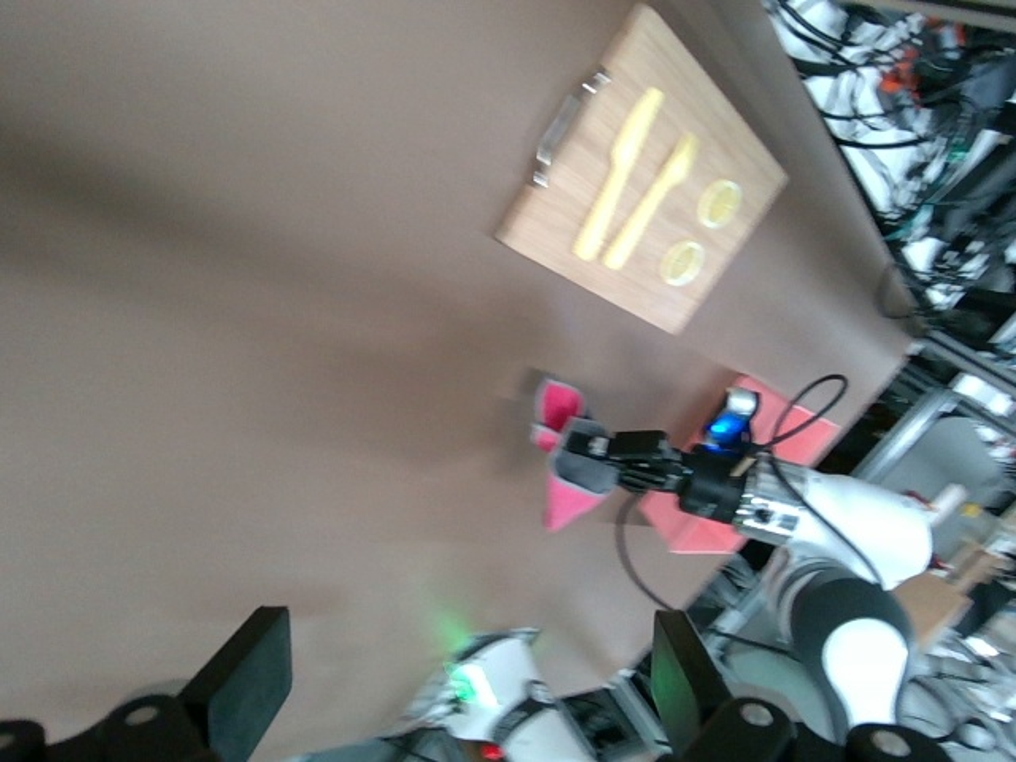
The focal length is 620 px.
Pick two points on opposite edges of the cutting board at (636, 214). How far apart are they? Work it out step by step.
Actual span ≈ 23.7 cm
Endpoints: (591, 289), (715, 85)
Apparent span = sqrt((715 - 591)^2 + (289 - 85)^2) = 239 px
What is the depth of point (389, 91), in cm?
45.7
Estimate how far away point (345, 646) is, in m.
0.867
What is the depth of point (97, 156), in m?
0.386
